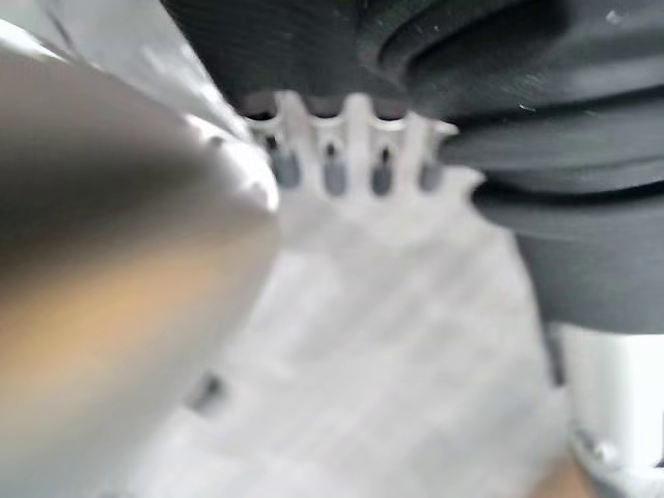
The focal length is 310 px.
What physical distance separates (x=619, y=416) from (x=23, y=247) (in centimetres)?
19.9

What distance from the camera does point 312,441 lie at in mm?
651

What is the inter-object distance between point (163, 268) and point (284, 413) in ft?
1.979

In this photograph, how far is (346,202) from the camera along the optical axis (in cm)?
56.7

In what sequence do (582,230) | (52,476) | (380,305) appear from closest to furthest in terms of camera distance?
(582,230) → (52,476) → (380,305)

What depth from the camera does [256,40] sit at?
0.250 feet

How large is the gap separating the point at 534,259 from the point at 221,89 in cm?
10.1

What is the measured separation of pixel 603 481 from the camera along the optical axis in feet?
0.496

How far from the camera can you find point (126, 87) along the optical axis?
0.134 metres

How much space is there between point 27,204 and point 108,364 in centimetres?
5.9

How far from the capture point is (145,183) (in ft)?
0.330

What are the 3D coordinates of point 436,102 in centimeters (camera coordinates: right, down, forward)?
(2.0, -3.4, 6.7)

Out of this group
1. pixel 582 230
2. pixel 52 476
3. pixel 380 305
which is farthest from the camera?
pixel 380 305

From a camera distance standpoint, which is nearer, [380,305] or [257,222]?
[257,222]

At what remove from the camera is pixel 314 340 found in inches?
23.86

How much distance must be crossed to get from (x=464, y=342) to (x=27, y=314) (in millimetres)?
712

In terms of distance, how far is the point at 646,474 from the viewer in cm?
14.1

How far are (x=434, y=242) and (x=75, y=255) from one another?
581mm

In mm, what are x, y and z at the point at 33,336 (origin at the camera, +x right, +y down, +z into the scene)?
(-96, 24, 98)

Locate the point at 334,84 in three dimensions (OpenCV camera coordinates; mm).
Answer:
(-2, -50, 90)

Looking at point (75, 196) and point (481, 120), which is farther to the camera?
point (75, 196)

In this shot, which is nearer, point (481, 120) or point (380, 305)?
point (481, 120)

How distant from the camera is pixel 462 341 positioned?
2.238 feet
